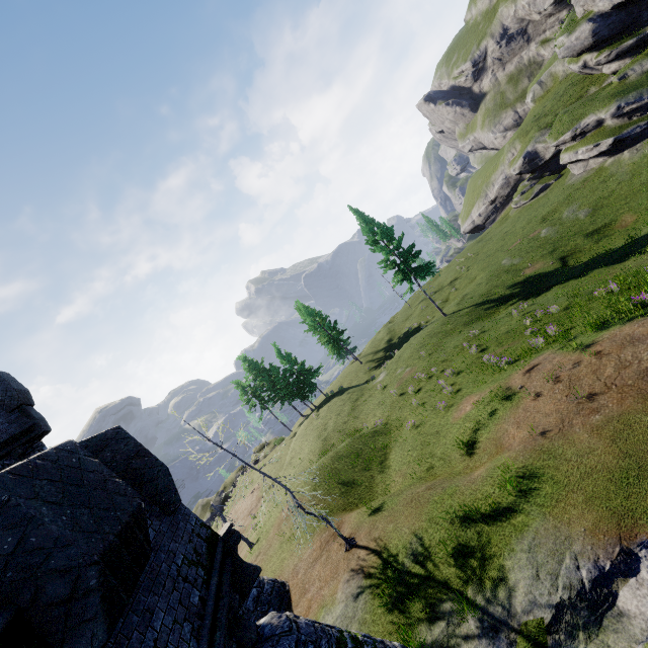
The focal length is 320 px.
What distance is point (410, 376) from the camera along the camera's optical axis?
27.5m

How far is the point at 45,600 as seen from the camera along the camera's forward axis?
2.99 meters

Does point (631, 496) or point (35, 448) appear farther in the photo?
point (35, 448)

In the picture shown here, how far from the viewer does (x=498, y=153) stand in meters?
57.9

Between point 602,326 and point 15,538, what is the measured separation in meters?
18.5

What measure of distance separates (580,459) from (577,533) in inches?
91.4

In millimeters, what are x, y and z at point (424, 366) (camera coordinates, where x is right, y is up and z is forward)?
(8400, -3504, 27016)

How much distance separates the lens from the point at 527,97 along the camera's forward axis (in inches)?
1992

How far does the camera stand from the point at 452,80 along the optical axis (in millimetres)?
68062

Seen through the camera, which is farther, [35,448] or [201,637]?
[35,448]

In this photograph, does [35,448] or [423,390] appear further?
[423,390]

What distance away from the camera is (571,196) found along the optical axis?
35.6 metres

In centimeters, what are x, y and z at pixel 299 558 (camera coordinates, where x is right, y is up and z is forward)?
(-120, -1134, 1567)

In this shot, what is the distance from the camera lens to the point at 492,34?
57688mm

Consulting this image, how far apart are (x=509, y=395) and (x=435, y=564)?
310 inches

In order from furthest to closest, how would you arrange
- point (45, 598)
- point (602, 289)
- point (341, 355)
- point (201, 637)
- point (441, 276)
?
1. point (341, 355)
2. point (441, 276)
3. point (602, 289)
4. point (201, 637)
5. point (45, 598)

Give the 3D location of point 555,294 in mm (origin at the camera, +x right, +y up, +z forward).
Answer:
(16981, 2192, 23781)

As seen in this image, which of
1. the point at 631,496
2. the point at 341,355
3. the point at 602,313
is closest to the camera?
the point at 631,496

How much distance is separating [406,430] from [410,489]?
6248mm

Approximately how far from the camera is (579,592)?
739cm

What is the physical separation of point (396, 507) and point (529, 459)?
19.0 ft

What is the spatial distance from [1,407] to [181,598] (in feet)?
43.7

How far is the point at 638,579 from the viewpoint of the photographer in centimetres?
700
